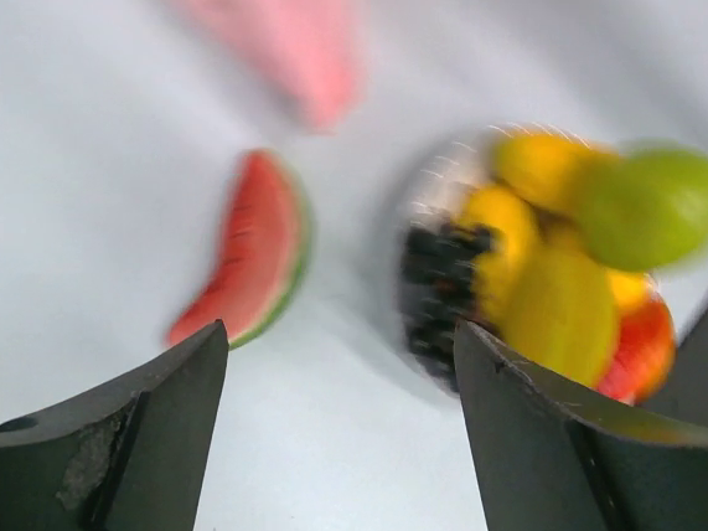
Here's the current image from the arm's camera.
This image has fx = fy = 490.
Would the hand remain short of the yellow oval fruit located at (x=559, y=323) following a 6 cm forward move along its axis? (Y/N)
Y

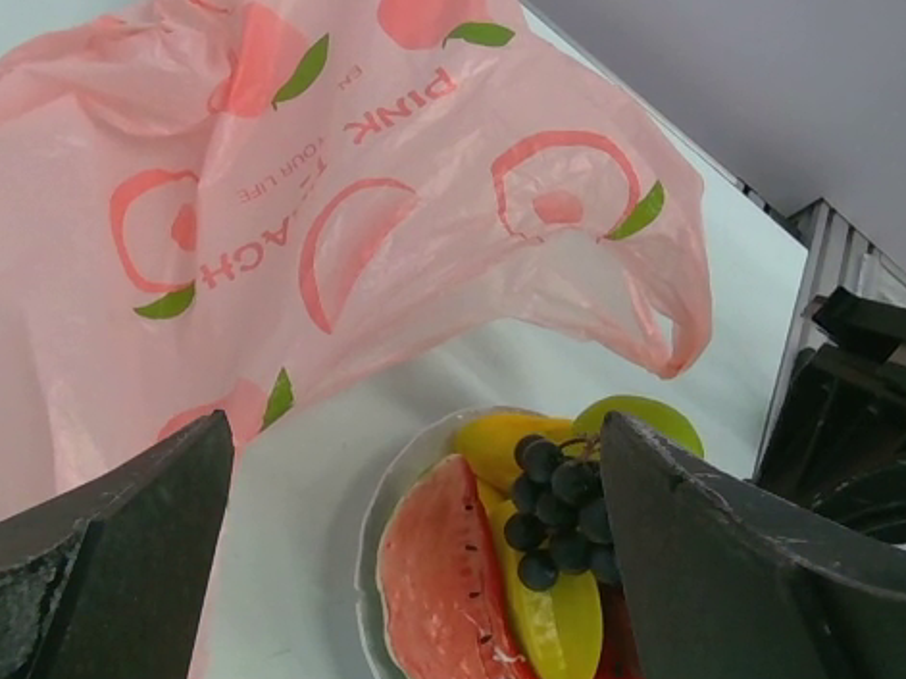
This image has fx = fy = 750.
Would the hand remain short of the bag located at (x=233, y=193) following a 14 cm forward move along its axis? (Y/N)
Y

